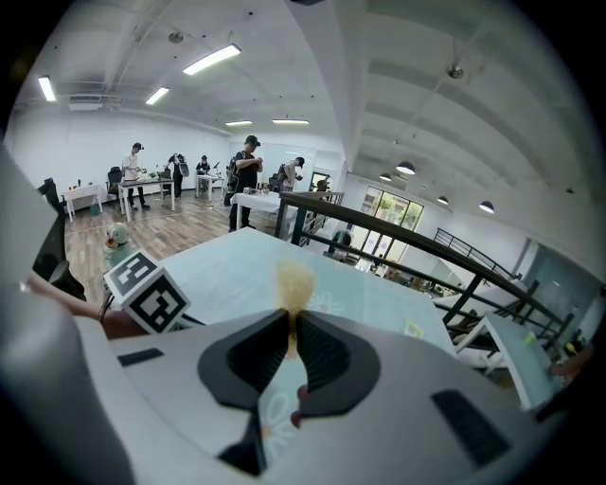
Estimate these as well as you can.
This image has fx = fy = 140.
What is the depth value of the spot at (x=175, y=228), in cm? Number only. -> 214.8
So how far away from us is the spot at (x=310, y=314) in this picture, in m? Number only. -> 0.095
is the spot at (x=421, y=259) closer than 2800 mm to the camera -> nope
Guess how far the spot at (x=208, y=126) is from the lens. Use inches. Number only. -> 142.3
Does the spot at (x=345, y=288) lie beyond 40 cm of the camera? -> yep
